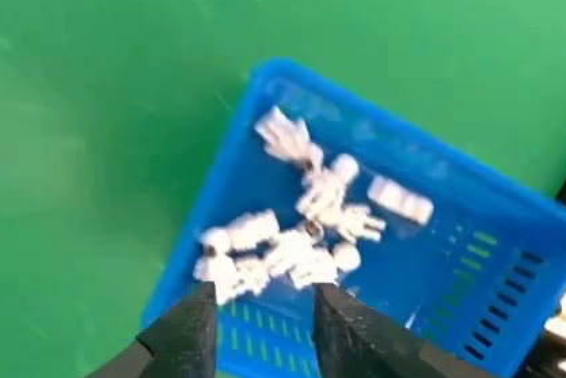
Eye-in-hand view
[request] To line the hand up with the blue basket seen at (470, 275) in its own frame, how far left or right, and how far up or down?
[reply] right by 105 mm; down by 41 mm
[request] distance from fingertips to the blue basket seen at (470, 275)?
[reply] 152 mm
